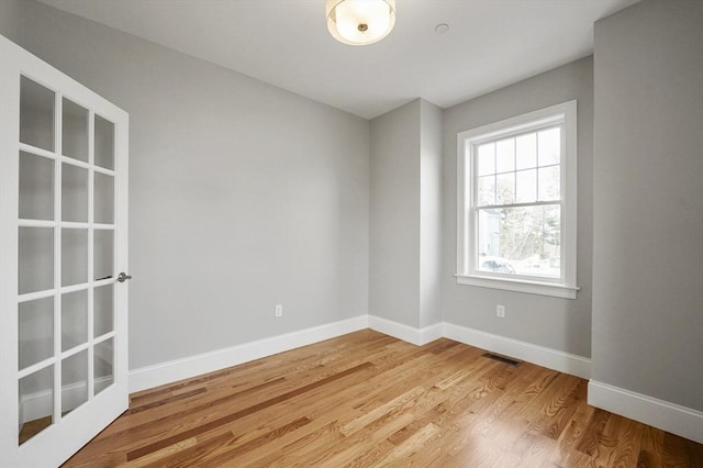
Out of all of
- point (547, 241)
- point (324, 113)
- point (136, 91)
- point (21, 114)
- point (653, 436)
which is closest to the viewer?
point (21, 114)

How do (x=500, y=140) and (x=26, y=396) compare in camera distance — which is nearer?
(x=26, y=396)

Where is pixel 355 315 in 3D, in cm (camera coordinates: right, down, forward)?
(5, 102, 380)

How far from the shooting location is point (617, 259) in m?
2.06

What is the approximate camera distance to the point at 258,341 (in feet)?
9.68

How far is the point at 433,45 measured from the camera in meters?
2.43

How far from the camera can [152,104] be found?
2.39m

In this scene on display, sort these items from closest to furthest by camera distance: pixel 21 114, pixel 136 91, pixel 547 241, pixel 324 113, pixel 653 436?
pixel 21 114 → pixel 653 436 → pixel 136 91 → pixel 547 241 → pixel 324 113

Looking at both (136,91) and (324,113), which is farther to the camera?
(324,113)

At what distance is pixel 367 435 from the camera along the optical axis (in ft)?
5.98

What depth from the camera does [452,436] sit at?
5.95 feet

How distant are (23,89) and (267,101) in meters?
1.84

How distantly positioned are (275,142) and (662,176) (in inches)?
119

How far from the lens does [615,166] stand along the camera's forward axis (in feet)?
6.81

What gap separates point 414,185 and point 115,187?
8.73ft

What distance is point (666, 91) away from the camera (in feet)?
6.20

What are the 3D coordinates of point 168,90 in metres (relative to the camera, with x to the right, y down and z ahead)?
(-1.49, -1.16, 2.47)

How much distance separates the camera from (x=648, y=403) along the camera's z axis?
6.33ft

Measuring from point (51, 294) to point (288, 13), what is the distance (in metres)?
2.21

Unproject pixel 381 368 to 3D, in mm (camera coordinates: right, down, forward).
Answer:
(273, 1216, 2746)

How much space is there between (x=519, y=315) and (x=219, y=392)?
9.06 feet

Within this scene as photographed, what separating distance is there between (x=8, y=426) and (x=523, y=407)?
2.84m
